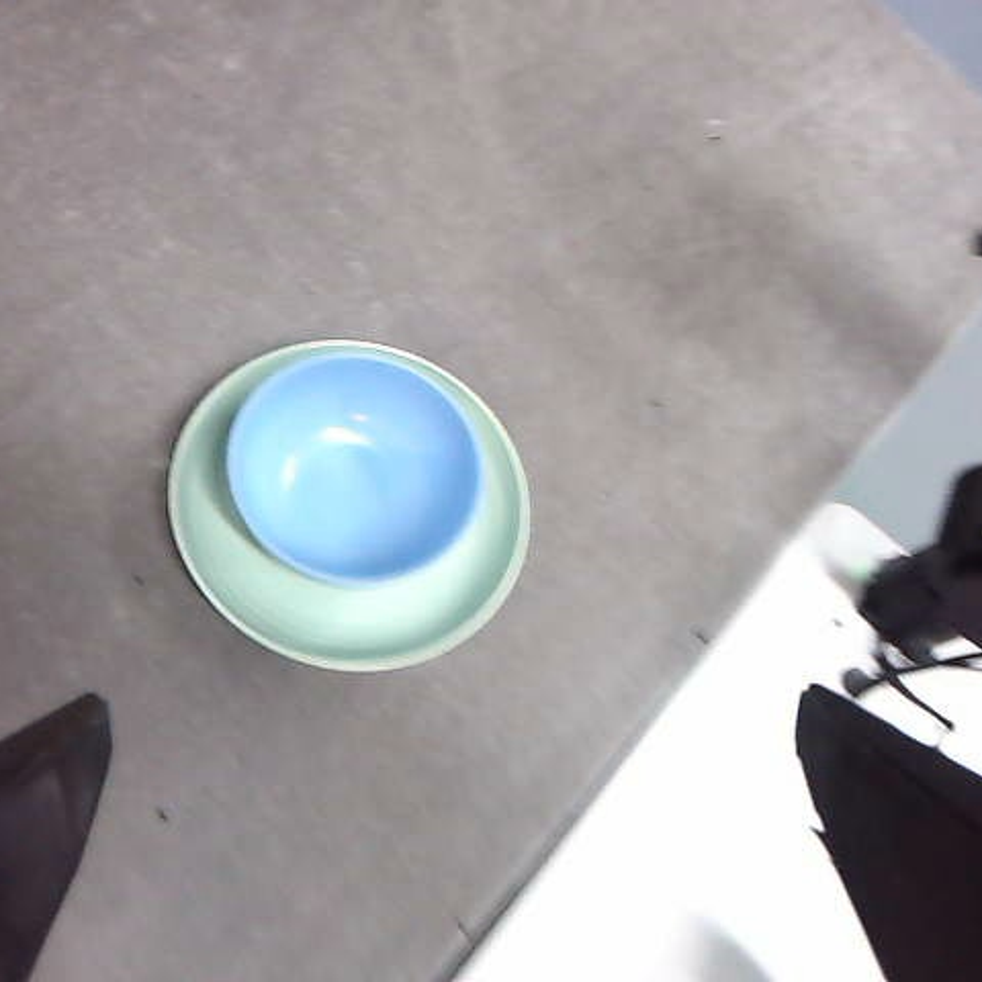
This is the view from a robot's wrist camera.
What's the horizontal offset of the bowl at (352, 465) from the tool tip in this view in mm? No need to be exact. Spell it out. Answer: Sixty-two millimetres left
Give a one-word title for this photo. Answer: Tableware
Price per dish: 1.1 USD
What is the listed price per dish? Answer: The listed price is 1.1 USD per dish.
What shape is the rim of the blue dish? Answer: The rim of the blue dish is round.
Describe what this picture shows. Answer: A blue bowl sits inside a pale green dish on a grey-brown surface, with dark gripper fingers at the lower corners.
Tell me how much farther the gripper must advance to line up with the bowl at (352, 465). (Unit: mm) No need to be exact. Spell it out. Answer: Four hundred four millimetres
